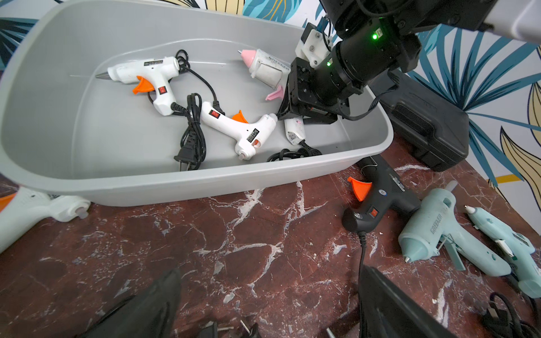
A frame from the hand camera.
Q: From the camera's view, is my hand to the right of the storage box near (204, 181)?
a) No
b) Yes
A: b)
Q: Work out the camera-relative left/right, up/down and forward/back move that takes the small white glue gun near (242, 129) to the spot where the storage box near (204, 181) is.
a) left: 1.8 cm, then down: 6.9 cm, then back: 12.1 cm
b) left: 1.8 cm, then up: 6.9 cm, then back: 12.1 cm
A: a)
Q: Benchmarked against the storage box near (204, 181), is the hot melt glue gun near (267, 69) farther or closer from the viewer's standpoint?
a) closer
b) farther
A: b)
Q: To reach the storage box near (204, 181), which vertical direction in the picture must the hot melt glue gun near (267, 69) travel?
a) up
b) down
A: b)
